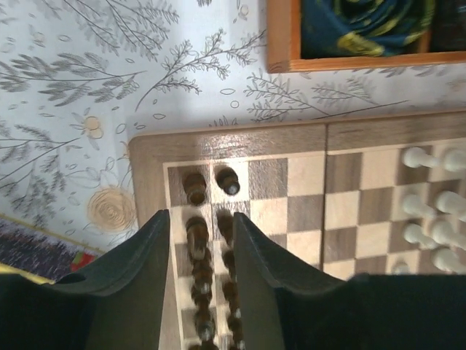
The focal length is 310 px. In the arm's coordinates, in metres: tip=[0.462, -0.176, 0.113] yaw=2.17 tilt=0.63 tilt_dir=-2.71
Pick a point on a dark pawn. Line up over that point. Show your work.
Dark pawn: pixel (226, 178)
Going straight down, the gripper lands at: (191, 177)
Error right in the image ≈ 0.023 m
Error up in the image ≈ 0.001 m
Image right, in the arm's axes = (cos(yaw), sin(yaw)) = (cos(2.17), sin(2.17)) = (-0.564, 0.826)
Image up, in the arm's axes = (-sin(yaw), cos(yaw)) = (-0.826, -0.564)
Move = error right · image right + error up · image up = 0.023 · (-0.564, 0.826) + 0.001 · (-0.826, -0.564) = (-0.014, 0.018) m
Target = tip + move = (0.462, -0.176) + (-0.014, 0.018) = (0.448, -0.158) m
Distance to move = √((-0.014)² + 0.018²) = 0.023 m
Lined up before the move (within 0.02 m)? 0.023 ≥ 0.02, so no
